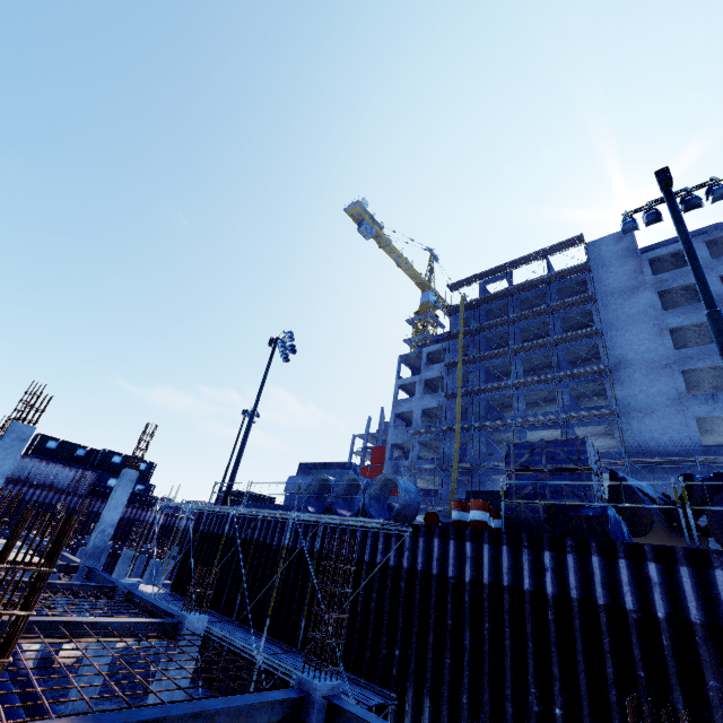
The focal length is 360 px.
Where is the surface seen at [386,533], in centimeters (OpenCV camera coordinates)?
(83, 560, 1176)

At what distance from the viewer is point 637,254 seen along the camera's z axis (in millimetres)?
35031

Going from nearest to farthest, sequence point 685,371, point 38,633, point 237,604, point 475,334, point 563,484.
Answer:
1. point 38,633
2. point 563,484
3. point 237,604
4. point 685,371
5. point 475,334

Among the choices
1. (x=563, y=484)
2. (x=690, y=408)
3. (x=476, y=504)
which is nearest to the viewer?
(x=563, y=484)

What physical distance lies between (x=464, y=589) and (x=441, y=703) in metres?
2.53

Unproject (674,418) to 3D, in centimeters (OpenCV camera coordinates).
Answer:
(2374, 432, 2738)

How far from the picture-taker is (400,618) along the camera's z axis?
10156 mm

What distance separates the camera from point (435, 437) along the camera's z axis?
1593 inches

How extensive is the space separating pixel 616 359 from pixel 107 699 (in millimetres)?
38761

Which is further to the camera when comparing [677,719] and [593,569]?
[593,569]

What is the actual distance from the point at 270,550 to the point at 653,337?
112 feet

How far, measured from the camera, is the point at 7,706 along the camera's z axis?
4453mm

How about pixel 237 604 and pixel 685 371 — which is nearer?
pixel 237 604

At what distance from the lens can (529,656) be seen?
7.96 meters

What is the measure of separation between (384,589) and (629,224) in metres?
14.5

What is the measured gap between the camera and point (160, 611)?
10.6 metres

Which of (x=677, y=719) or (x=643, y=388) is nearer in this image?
(x=677, y=719)

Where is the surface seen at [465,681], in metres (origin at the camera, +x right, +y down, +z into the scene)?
(2.46, 7.53, 8.50)

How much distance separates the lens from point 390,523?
1090cm

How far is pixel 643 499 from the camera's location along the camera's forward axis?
11.0m

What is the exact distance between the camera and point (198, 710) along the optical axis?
488cm

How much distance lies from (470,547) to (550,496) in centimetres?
262

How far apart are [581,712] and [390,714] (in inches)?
184
